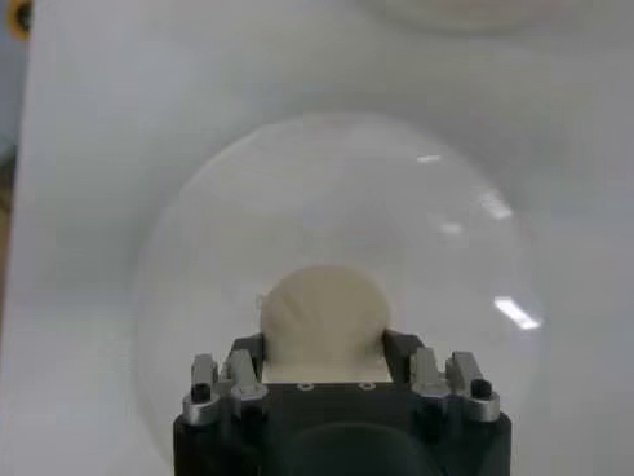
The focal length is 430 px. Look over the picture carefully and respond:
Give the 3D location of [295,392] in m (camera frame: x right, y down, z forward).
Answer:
(-0.008, 0.058, 0.159)

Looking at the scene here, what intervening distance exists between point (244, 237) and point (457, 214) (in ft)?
0.535

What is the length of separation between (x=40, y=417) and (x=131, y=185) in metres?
0.168

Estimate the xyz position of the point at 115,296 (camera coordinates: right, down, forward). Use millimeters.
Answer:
(-139, 40, 287)

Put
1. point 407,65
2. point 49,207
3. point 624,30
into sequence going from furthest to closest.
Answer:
point 624,30 > point 407,65 > point 49,207

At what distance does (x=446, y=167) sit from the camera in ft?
1.049

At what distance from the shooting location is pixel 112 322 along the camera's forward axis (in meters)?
0.287

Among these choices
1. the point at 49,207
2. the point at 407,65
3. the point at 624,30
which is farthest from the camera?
the point at 624,30

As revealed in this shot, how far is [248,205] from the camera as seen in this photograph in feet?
0.977

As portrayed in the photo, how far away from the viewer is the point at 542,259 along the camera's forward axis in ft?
1.185

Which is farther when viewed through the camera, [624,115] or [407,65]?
[624,115]

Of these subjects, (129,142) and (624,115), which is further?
(624,115)

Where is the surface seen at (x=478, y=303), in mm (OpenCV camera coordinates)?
(129, 52, 342)

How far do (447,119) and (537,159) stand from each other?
0.089m

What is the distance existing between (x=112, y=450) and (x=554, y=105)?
436 millimetres

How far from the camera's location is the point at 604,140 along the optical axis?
37.5 centimetres

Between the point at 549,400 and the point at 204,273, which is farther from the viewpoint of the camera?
the point at 549,400

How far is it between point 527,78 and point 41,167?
37.4 centimetres

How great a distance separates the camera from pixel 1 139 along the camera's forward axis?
0.742 meters

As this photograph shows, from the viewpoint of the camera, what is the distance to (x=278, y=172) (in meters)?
0.298

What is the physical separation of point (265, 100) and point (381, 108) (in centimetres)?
8.9

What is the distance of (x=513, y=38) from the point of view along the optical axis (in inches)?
13.86

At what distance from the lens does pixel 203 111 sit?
0.976 ft
